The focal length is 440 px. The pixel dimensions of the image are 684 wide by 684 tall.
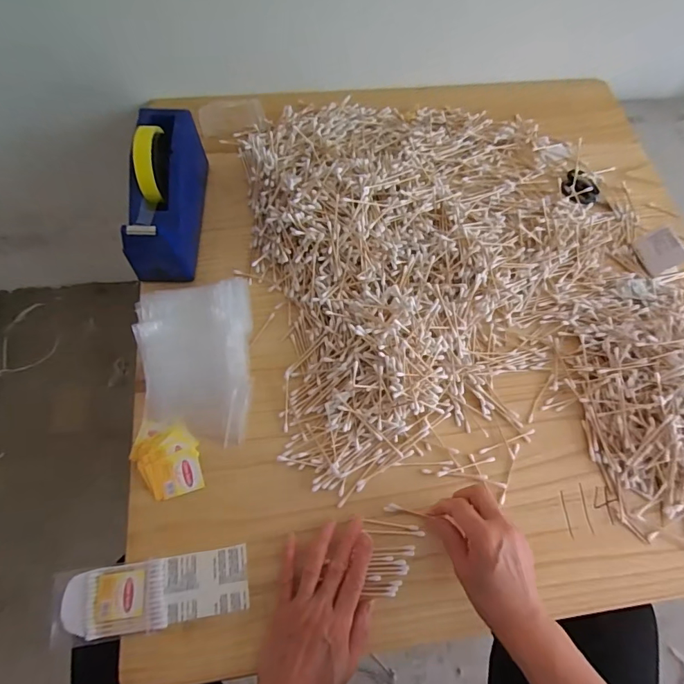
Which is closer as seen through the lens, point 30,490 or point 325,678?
point 325,678

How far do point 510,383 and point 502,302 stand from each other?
3.98 inches

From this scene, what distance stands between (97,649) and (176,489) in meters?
0.185

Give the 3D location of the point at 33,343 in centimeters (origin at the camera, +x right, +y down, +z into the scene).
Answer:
(-68.6, 0.2, 96.9)

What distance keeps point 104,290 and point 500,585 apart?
39.85 inches

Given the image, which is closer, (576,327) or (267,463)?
(267,463)

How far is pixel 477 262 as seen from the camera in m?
0.547

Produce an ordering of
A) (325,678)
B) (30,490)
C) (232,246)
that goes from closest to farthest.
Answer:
(325,678)
(232,246)
(30,490)

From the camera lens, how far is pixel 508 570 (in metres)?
0.372

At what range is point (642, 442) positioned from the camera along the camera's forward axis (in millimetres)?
478

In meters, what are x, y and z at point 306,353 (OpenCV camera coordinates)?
(-0.043, 0.014, 0.522)

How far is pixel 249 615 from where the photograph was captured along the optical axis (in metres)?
0.423

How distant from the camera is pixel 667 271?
603 mm

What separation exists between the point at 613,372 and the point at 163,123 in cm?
61.5

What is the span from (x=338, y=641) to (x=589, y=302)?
47.7 centimetres

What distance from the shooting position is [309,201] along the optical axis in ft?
1.815

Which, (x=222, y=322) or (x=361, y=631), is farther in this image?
(x=222, y=322)

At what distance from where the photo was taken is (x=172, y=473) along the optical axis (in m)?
0.465

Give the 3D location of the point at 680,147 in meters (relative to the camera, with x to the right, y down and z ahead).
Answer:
(0.594, -0.341, 0.766)

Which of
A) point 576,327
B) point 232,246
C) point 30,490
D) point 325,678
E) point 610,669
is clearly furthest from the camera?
point 30,490

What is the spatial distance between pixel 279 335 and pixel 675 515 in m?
0.476

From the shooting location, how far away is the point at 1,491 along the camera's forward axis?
34.66 inches

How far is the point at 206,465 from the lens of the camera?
0.475 metres
